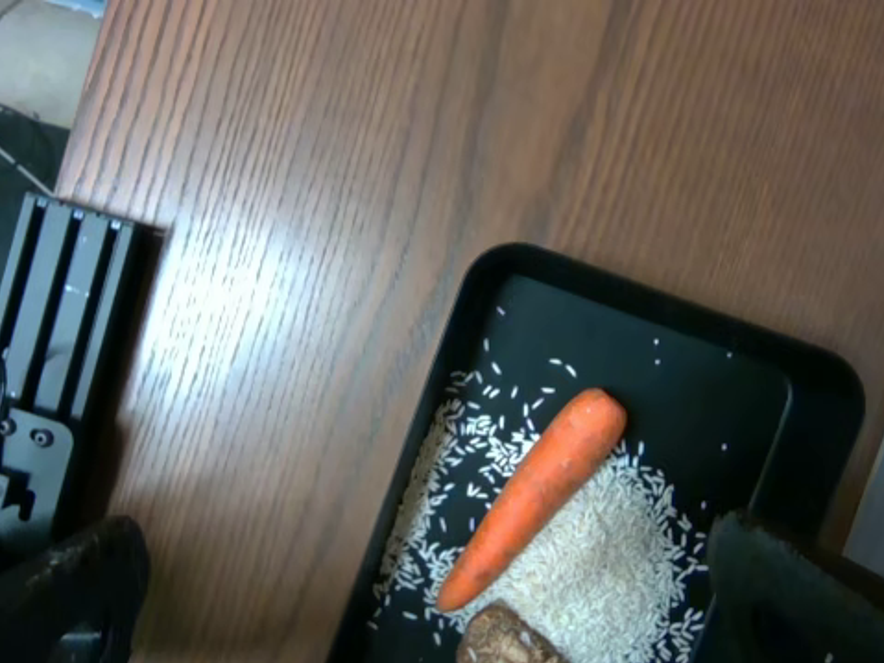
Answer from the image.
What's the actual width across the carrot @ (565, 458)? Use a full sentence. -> The carrot @ (565, 458) measures 2.7 cm across.
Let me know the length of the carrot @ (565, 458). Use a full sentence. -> The longest side of the carrot @ (565, 458) is approximately 13.7 cm.
